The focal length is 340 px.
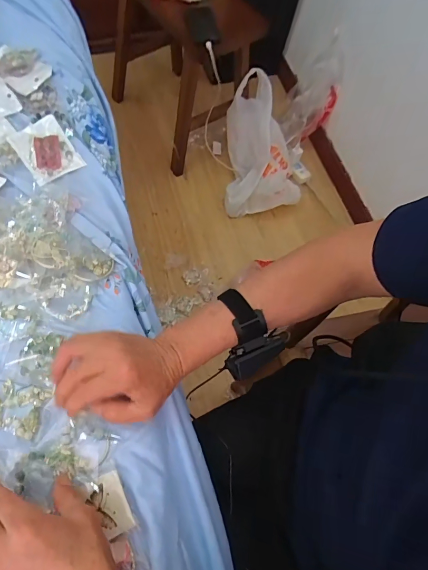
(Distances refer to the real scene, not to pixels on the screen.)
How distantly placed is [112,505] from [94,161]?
1.486 feet

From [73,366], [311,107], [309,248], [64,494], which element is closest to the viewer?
[64,494]

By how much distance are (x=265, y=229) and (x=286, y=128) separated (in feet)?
1.486

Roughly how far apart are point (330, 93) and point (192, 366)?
1445 millimetres

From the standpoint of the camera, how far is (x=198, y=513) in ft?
1.098

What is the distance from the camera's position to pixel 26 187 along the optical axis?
45.4 cm

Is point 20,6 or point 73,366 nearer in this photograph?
point 73,366

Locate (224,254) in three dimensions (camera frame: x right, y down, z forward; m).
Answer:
(0.023, -0.100, 1.373)

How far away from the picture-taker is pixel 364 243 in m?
0.388

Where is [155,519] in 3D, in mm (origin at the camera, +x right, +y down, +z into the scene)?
(-54, 220, 276)

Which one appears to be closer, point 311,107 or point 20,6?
point 20,6

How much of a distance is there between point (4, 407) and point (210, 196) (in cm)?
125.1

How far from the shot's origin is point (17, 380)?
0.331 m

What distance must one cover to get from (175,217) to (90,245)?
95.5cm

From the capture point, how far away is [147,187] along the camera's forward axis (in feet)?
4.534

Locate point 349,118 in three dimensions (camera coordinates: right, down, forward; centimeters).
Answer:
(52.1, -64.6, 162.8)

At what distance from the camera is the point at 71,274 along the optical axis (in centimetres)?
39.2

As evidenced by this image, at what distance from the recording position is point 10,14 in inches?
24.39

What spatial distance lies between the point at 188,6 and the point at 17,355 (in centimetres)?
126.7

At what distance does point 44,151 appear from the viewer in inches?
19.30

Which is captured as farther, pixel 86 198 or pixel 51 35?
pixel 51 35

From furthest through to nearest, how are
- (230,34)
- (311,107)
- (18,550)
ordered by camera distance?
(311,107) → (230,34) → (18,550)

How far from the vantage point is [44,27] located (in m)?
0.613
